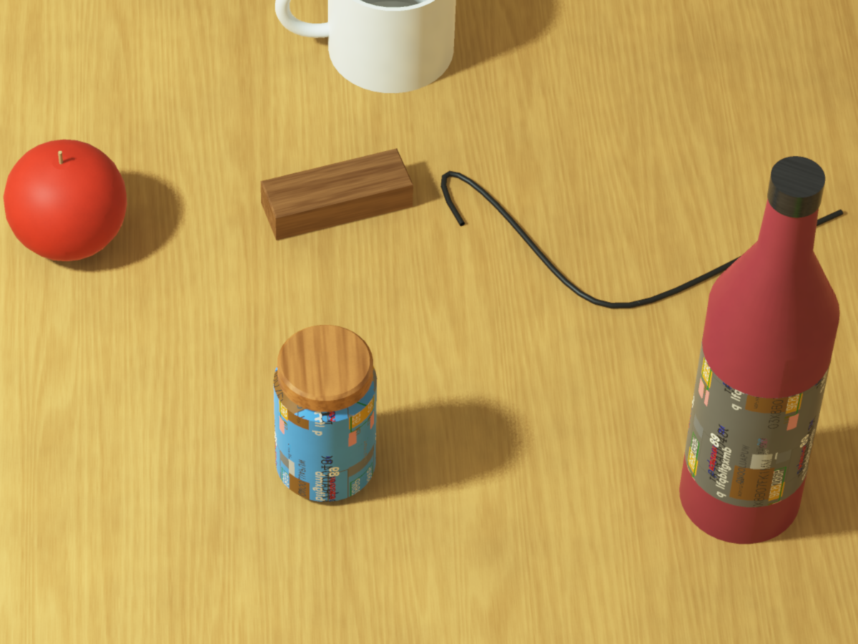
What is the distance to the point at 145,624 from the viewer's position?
1797 mm

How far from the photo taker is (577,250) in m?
1.986

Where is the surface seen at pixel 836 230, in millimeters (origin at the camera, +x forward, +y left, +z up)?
(2002, -273, 61)

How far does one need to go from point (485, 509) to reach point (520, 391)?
3.77 inches

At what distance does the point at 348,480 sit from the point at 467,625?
0.118 meters

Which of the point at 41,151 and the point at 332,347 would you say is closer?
the point at 332,347

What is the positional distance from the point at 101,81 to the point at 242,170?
0.128 m

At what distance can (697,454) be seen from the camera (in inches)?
71.02

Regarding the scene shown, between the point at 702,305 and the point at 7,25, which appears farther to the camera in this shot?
the point at 7,25

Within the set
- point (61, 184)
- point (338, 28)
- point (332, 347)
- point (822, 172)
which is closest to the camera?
point (822, 172)

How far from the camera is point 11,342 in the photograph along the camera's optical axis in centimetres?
192.7

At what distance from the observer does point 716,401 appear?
1751 mm

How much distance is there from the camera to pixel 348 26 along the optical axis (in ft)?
6.675

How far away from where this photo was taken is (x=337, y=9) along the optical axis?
203.4cm

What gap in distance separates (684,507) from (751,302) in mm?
213

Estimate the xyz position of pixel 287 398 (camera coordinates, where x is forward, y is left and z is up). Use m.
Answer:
(1.789, 0.085, -0.046)

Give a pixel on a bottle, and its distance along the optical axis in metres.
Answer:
(762, 371), 1.706 metres

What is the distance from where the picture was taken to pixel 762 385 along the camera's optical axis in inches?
67.59
